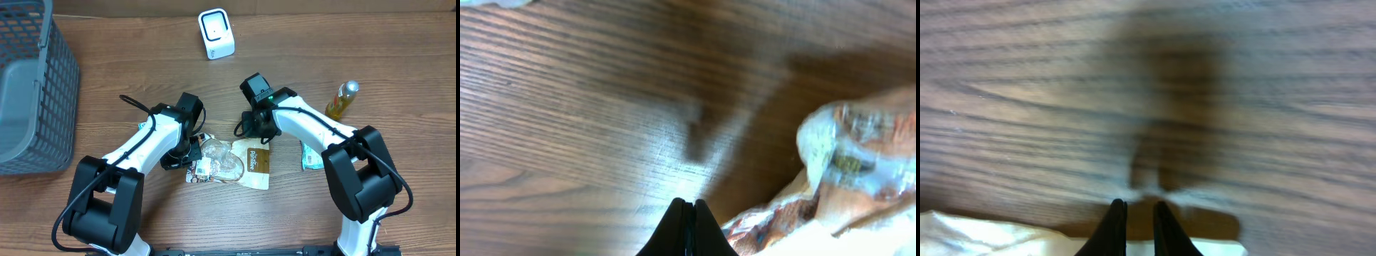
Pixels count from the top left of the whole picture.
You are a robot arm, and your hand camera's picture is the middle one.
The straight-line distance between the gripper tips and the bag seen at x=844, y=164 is 6 cm.
